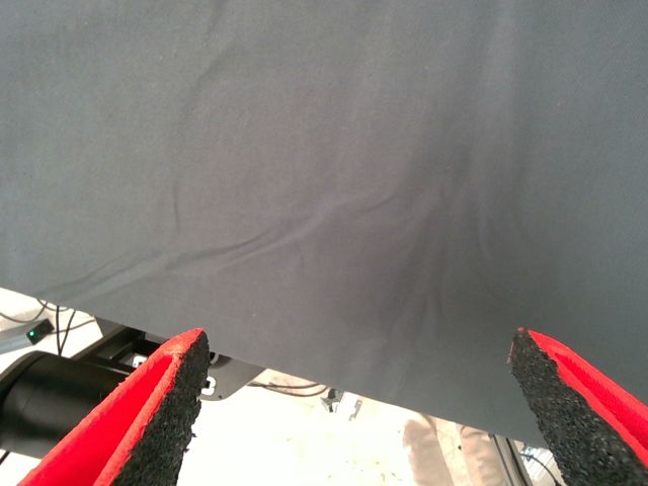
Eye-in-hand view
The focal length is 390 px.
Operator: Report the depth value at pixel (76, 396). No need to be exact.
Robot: 52 cm
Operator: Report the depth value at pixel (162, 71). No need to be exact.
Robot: 20 cm
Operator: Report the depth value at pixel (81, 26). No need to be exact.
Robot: 20 cm
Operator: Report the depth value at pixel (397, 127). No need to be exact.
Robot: 20 cm
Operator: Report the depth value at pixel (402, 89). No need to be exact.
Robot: 20 cm
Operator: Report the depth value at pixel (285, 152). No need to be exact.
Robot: 21 cm
